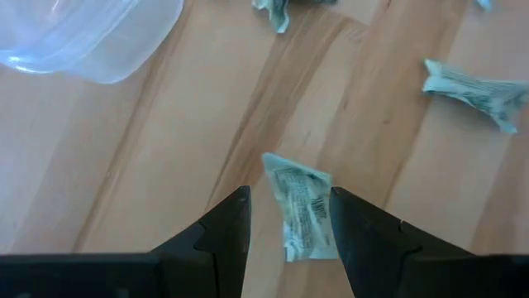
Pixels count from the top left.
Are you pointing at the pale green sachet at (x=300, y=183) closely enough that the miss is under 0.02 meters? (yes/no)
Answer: Yes.
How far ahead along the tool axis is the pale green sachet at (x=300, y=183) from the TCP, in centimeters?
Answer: ~2.4 centimeters.
